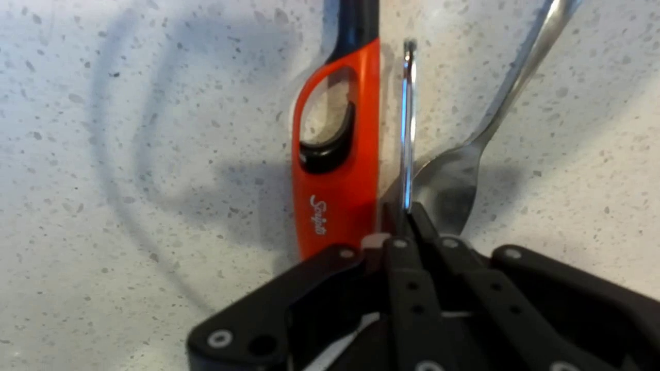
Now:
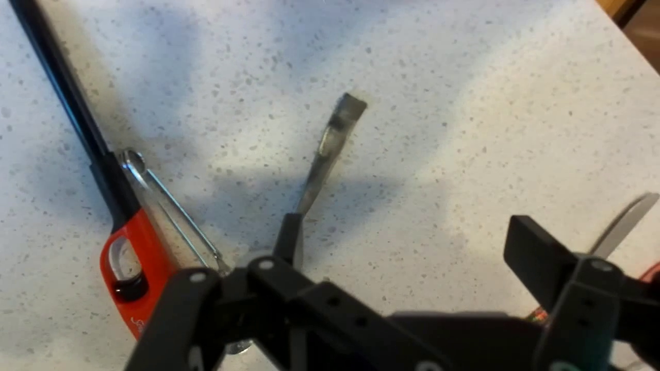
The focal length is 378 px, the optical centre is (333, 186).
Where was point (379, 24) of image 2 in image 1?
out of view
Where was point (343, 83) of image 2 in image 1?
out of view
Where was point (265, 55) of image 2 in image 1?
out of view
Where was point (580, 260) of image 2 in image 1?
on the gripper
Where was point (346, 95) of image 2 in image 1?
out of view
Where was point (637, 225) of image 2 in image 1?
out of view
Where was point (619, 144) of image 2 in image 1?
out of view
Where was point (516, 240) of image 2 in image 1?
on the gripper
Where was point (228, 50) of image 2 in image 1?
out of view
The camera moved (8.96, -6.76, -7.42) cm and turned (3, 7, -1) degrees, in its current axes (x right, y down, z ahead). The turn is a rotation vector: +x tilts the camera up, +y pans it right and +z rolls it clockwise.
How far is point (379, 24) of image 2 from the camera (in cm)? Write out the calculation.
Match in image 1: out of view, so can't triangulate
Depth by eye ≈ 22.2 cm
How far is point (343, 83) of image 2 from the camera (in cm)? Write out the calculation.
Match in image 1: out of view, so can't triangulate
Depth by eye ≈ 23.1 cm
